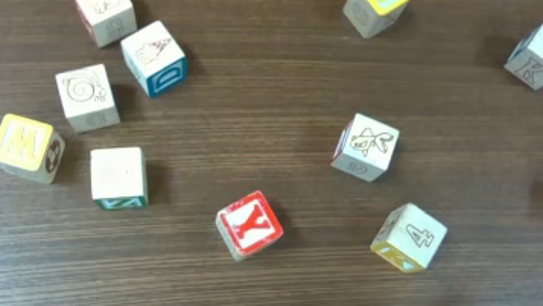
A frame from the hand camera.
Q1. If an object sitting exactly at the photo's centre swapped places with the plain cube seen at x=155, y=58, which way would the plain cube seen at x=155, y=58 move, right or left?
A1. right

Q2. From the camera's view, which of right or left makes the statement 'the red-marked cube seen at x=247, y=223 lies to the ___ of the plain cube seen at x=155, y=58' untrue?
A2. left

